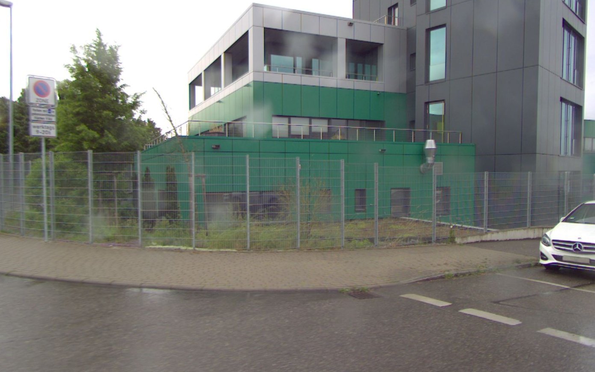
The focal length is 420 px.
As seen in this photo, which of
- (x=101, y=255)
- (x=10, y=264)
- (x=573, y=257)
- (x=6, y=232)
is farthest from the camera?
(x=6, y=232)

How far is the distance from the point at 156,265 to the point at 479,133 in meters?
21.0

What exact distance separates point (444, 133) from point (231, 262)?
20.1 meters

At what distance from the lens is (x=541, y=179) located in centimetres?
1602

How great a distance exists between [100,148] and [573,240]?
12.0m

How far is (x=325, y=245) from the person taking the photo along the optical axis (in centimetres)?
1084

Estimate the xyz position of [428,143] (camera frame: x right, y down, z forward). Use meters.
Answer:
(6.56, -2.03, 21.91)

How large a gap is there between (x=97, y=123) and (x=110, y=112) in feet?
1.62

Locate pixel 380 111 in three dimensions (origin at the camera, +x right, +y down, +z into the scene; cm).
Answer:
(534, -467, 2814)

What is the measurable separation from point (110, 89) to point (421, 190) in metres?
16.1

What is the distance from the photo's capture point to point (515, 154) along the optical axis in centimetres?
2278

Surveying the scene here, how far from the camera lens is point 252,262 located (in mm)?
8228

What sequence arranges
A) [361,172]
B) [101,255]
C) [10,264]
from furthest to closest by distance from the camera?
1. [361,172]
2. [101,255]
3. [10,264]

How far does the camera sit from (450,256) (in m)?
10.0

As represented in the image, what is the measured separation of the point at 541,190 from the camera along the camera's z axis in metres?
15.8

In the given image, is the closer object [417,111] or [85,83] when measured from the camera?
[85,83]

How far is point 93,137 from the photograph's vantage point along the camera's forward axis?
12127 millimetres

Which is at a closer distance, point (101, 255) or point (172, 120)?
point (101, 255)

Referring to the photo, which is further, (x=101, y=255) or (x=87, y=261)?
(x=101, y=255)

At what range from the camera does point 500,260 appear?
984cm

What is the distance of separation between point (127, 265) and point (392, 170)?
54.2ft

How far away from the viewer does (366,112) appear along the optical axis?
27.6m

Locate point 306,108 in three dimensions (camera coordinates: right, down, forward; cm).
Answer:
(53, -450, 2560)
